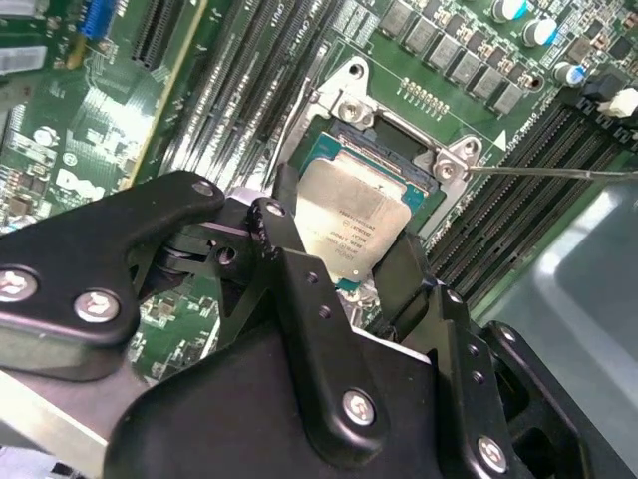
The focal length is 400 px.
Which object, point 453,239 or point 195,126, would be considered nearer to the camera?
point 195,126

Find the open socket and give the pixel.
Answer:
(394, 139)

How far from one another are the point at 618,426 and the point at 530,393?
0.06m

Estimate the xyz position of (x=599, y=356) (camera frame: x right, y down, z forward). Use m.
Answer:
(0.104, 0.044, 0.144)

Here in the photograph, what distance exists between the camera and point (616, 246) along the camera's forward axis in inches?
6.33

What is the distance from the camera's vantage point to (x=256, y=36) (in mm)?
141

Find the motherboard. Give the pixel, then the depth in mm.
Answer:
(90, 151), 160 mm

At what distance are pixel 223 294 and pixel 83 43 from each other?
10.4 cm

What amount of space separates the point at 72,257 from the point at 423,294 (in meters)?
0.10

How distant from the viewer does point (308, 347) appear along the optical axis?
68mm

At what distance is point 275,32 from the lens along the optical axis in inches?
5.55

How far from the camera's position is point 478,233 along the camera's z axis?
0.18 metres

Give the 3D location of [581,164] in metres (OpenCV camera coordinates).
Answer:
(0.110, -0.031, 0.163)

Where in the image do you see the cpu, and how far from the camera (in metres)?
(354,219), 0.143 metres

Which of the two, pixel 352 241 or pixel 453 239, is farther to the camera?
pixel 453 239

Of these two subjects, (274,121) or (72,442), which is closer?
(72,442)

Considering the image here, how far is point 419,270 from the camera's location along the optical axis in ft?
0.42

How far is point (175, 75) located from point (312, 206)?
2.36 inches

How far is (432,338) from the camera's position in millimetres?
102

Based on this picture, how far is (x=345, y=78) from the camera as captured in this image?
148mm
